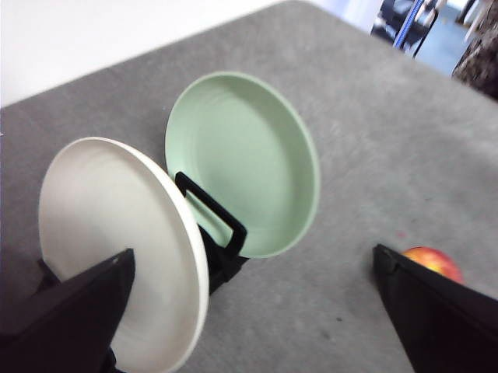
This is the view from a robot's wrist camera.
Q: The pale green plate @ (237, 137): nearer than 20 cm to the end effector's fingertips? True or false?
A: False
Q: How far must I translate sideways so my jaws align with the red apple @ (431, 258), in cm?
A: Right by 19.2 cm
Q: How far away along the pointing direction is the red apple @ (431, 258) from the gripper fingertips, in cm?
A: 21.9 cm
